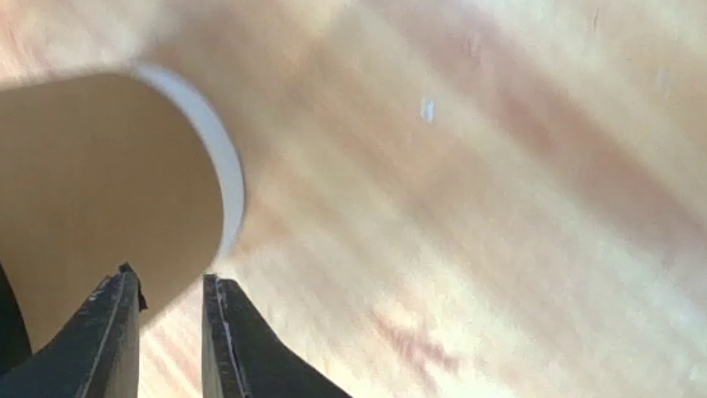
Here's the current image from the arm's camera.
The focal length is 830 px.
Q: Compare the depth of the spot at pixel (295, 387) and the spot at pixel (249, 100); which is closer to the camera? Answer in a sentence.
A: The spot at pixel (295, 387) is closest.
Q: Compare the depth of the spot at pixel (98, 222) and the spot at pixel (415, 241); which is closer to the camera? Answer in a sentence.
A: The spot at pixel (98, 222) is closest.
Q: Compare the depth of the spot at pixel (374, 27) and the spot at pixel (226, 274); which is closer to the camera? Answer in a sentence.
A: The spot at pixel (374, 27) is closest.
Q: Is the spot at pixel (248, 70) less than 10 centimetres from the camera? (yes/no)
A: no
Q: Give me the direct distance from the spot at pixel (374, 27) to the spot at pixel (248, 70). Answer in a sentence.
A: It comes to 3.7 centimetres.
